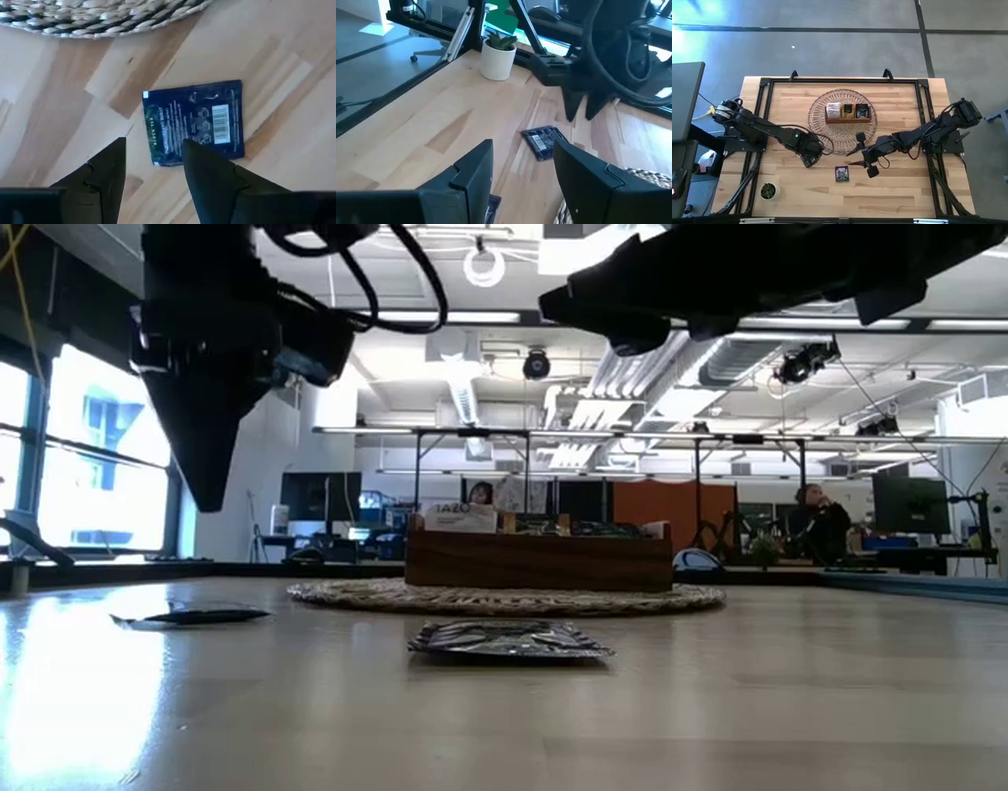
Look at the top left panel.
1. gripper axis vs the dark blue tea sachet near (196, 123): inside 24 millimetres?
nope
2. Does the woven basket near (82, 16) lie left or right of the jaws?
left
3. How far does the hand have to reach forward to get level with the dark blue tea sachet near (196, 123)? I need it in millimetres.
53
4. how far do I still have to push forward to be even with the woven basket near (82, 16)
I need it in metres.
0.065
